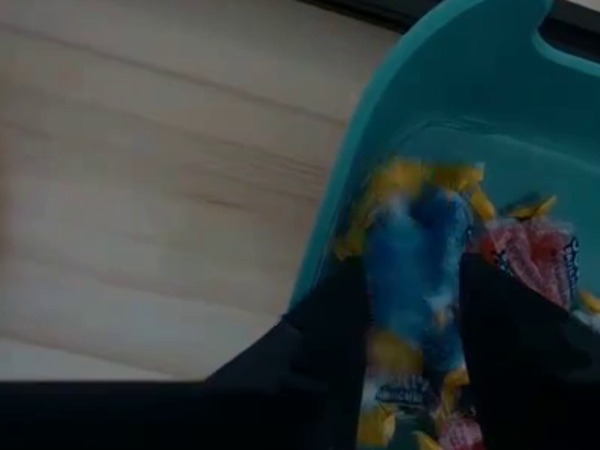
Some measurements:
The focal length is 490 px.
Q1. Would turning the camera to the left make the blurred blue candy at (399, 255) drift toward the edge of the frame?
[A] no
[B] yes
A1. B

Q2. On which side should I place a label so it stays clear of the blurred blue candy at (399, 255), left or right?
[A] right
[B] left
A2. B

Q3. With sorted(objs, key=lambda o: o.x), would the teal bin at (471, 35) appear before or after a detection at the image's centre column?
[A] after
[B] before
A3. A

